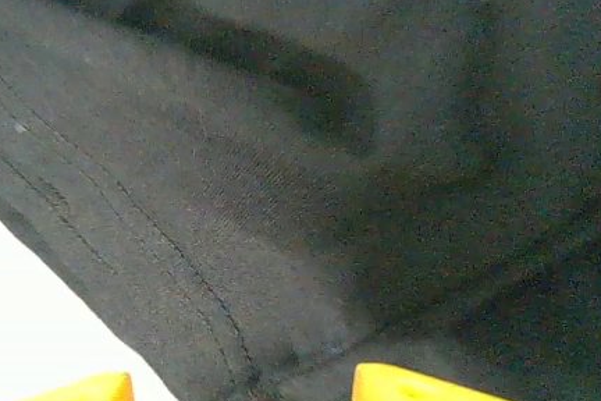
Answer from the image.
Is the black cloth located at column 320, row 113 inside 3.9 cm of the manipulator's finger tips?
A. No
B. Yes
A
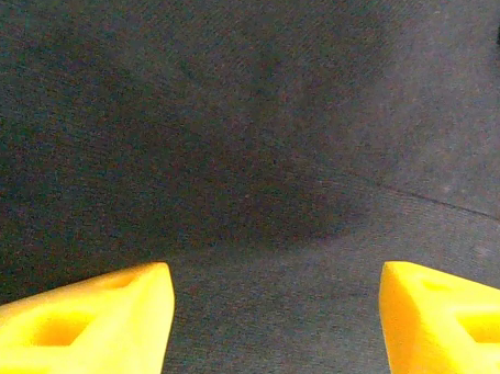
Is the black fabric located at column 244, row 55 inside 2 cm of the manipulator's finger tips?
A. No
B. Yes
A
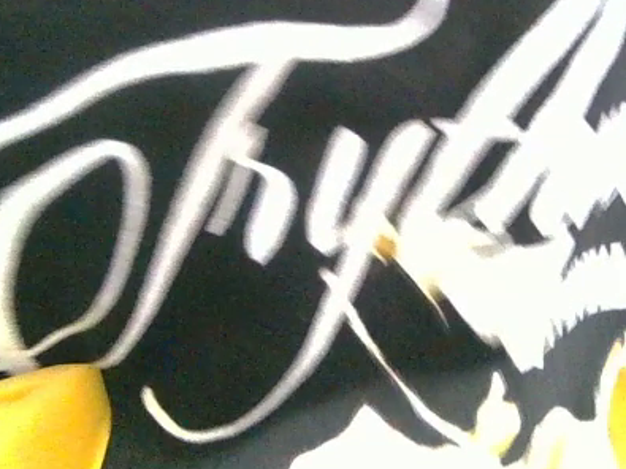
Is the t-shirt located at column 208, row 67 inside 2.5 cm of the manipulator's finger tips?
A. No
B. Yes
A
